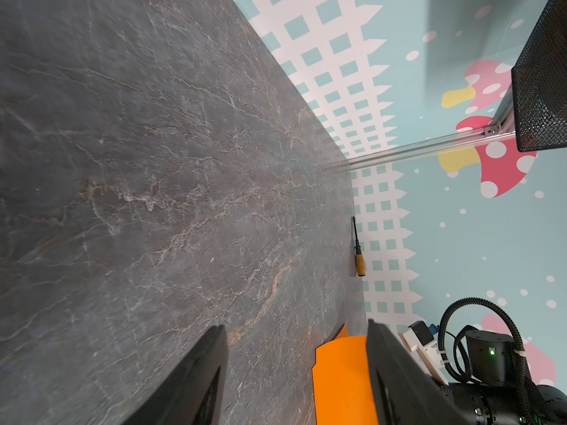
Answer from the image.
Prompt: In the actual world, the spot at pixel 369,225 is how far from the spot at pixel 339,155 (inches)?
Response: 10.9 inches.

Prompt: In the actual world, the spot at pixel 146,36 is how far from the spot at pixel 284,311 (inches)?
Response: 10.7 inches.

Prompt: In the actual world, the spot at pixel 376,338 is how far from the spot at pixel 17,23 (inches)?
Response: 7.9 inches.

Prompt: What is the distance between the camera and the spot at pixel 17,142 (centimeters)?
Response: 10.6 centimeters.

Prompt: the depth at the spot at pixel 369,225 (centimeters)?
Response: 79.9 centimeters.

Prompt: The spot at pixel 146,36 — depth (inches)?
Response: 6.5 inches.

